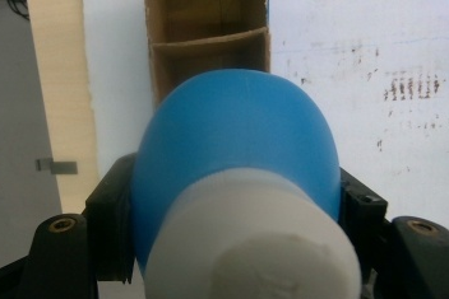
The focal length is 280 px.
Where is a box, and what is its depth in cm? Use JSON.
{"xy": [225, 27], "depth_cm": 36.9}
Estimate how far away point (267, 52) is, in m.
0.221
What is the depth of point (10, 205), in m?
1.055
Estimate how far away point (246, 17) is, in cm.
30.6
